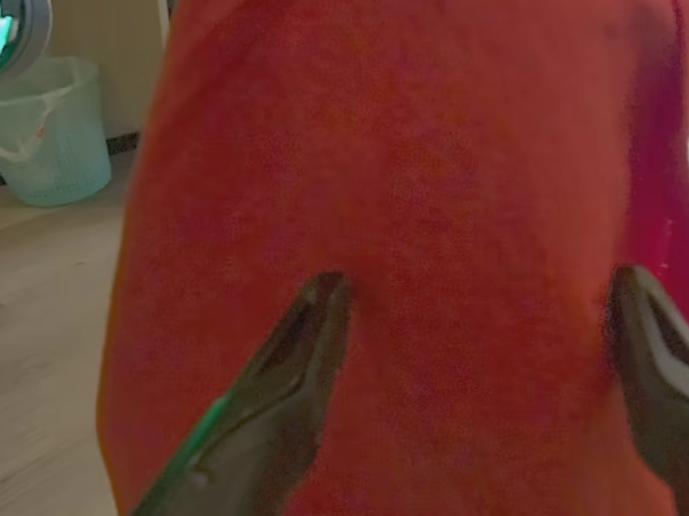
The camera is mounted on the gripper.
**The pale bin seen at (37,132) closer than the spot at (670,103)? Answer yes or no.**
No

